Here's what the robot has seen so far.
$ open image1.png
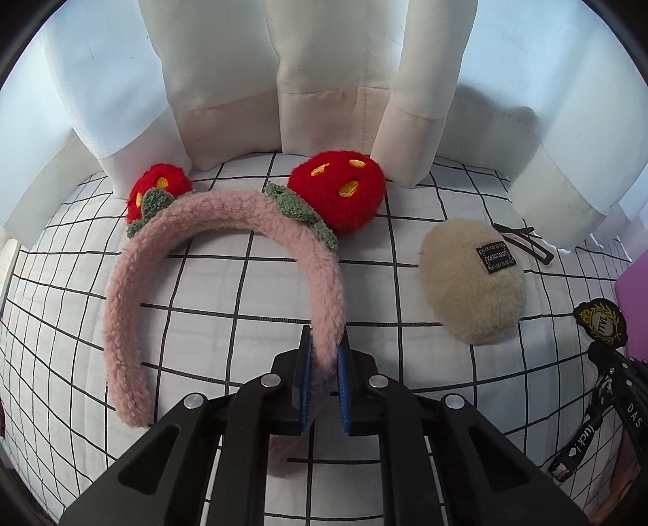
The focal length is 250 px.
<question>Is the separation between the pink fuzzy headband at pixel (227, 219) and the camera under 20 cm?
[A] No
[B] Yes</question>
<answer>B</answer>
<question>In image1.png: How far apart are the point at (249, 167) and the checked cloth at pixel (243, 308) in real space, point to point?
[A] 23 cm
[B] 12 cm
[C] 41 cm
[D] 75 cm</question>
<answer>B</answer>
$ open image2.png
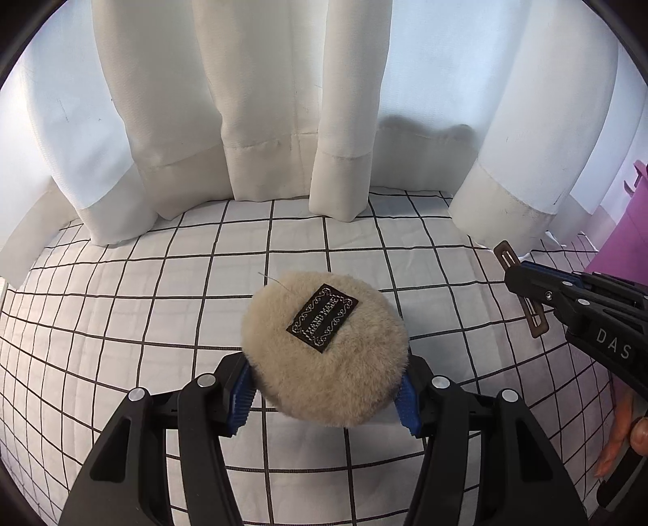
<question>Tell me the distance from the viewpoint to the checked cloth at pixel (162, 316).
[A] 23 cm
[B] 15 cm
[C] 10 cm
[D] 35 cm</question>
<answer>B</answer>
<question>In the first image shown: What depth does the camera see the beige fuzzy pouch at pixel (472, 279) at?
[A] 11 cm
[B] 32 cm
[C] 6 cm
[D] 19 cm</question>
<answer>A</answer>
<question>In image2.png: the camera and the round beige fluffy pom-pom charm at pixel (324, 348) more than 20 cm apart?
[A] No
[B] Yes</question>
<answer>A</answer>
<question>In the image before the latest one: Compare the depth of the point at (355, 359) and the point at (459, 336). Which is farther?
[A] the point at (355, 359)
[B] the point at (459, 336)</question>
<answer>B</answer>
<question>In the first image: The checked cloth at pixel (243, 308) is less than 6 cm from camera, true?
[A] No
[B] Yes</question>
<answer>A</answer>
